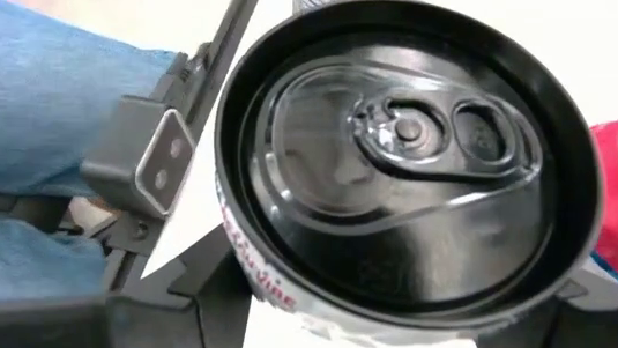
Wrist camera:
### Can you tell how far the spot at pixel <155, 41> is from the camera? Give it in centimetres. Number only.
113.0

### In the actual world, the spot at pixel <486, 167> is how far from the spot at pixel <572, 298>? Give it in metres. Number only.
0.026

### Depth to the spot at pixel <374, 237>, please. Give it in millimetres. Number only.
66

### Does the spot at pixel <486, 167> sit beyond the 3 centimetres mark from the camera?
yes

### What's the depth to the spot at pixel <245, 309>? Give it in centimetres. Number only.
8.8

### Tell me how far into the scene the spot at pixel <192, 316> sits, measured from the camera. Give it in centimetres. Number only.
6.0

